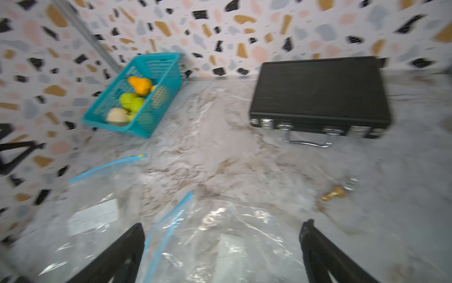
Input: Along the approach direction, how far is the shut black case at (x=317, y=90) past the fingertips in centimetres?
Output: 33.0 centimetres
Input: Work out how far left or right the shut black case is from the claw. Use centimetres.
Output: right 22.6 centimetres
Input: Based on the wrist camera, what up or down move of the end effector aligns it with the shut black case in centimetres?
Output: up 1.7 centimetres
